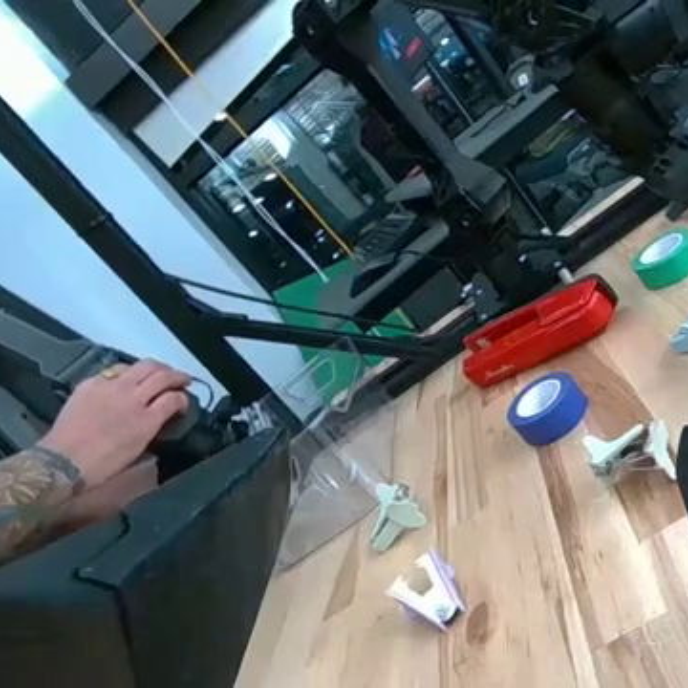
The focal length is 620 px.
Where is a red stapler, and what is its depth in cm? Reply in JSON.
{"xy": [562, 318], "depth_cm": 58.1}
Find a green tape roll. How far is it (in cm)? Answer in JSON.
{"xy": [667, 260], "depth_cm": 55.2}
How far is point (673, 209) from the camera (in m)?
0.67
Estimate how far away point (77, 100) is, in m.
3.35
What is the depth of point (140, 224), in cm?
340.7
